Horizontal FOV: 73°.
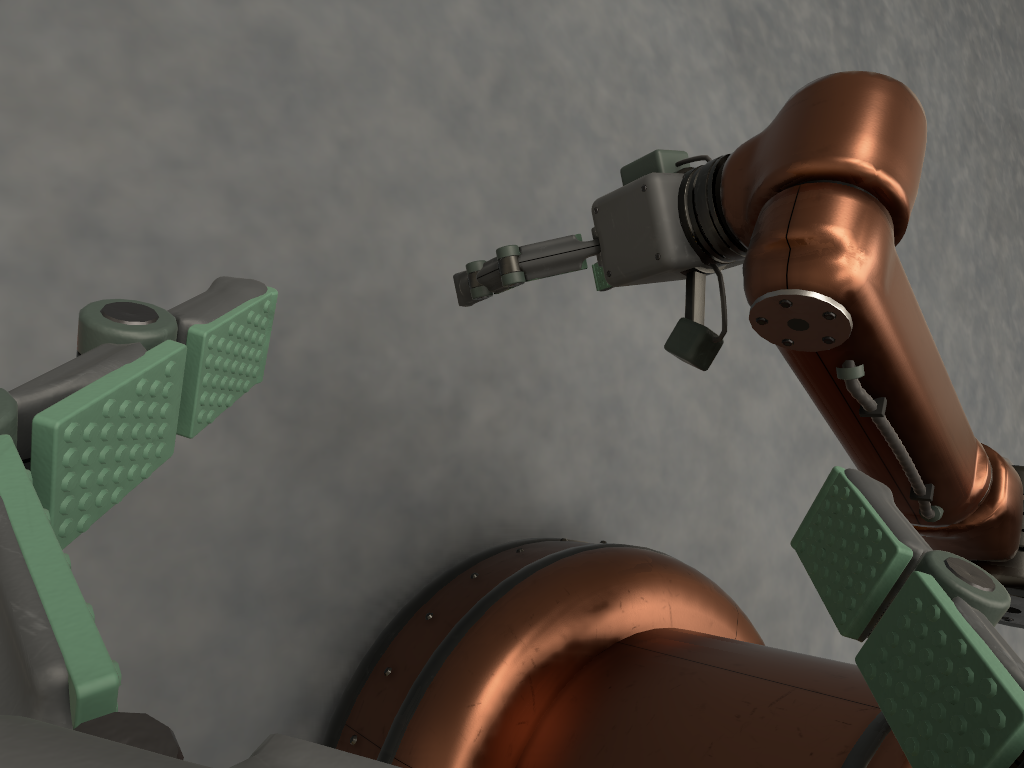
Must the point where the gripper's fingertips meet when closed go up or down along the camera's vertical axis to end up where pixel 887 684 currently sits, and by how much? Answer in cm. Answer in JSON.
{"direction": "down", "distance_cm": 4.7}

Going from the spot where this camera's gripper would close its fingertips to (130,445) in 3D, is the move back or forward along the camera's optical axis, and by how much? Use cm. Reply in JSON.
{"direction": "back", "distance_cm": 5.4}

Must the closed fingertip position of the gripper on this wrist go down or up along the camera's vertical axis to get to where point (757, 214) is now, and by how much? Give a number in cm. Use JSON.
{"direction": "up", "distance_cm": 10.0}

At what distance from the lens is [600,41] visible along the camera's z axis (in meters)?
0.994

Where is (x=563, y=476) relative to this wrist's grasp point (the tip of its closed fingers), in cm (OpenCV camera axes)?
(5.5, 10.5, 68.9)

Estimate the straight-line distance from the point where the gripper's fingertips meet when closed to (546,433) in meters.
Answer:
0.684

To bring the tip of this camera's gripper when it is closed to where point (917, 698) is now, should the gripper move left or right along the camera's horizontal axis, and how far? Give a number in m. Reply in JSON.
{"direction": "right", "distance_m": 0.062}

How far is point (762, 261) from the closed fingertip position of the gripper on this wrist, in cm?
21.2

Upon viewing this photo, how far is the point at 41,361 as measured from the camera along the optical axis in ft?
1.821

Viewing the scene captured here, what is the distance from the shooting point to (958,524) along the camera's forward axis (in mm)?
460

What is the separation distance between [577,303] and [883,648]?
2.591 ft

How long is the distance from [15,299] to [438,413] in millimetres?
392

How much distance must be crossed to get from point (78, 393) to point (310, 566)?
0.600 m

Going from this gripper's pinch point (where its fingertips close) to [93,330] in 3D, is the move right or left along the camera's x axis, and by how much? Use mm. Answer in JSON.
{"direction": "left", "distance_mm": 80}

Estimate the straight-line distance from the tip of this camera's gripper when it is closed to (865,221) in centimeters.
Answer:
23.1

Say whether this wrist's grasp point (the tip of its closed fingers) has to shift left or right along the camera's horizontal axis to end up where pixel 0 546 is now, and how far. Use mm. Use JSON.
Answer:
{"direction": "left", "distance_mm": 62}

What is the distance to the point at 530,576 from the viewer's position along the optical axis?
24.87 inches

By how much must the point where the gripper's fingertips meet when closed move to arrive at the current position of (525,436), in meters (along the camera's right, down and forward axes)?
(0.008, 0.054, 0.662)

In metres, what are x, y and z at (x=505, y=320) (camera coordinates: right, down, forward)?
(-0.008, -0.076, 0.834)

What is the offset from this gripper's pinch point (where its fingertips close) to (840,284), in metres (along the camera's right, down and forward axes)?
(0.140, -0.054, 0.143)
